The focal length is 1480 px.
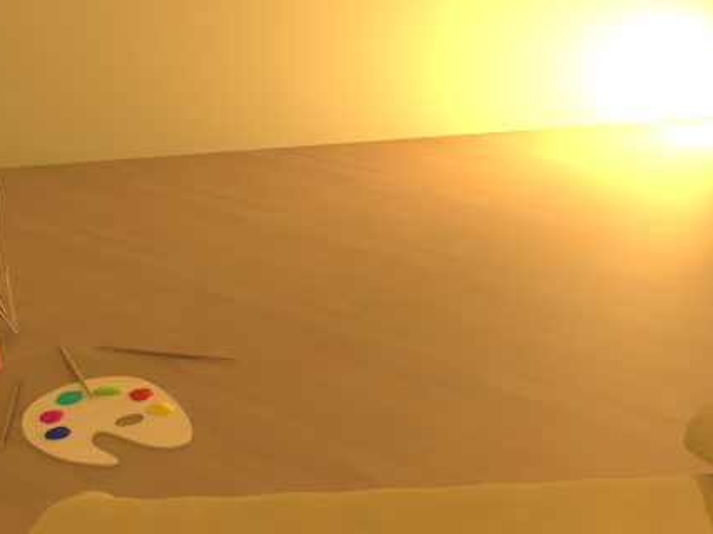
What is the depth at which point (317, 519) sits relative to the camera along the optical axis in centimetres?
150

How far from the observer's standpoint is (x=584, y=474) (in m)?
2.43

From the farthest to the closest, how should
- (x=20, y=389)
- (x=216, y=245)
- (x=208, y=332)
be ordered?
(x=216, y=245), (x=208, y=332), (x=20, y=389)

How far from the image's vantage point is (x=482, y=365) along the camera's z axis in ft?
9.34

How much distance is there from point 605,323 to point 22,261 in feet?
4.66

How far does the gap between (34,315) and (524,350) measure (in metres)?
1.08

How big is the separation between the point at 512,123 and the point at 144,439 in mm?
2026

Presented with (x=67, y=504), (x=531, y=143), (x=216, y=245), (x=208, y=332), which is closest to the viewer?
(x=67, y=504)

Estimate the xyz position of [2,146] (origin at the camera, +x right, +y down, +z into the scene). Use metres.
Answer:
(-1.04, -0.36, 4.33)

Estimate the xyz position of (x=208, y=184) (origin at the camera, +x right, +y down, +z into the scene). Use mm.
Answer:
(-405, -224, 4052)

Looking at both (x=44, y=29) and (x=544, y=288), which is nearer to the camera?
(x=544, y=288)

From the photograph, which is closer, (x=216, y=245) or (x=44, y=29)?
(x=216, y=245)

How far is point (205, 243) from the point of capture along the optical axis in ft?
11.8

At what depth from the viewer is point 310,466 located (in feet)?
8.22

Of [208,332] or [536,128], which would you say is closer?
[208,332]

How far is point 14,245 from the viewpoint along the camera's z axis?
3683 millimetres

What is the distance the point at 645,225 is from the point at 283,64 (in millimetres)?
1237

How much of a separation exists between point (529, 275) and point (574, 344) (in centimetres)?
38

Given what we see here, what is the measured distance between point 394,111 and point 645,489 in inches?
113

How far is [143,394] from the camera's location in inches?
109

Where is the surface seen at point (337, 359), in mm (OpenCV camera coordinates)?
(-38, 181, 2914)

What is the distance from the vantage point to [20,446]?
2.63 m

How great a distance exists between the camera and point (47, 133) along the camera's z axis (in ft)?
14.2
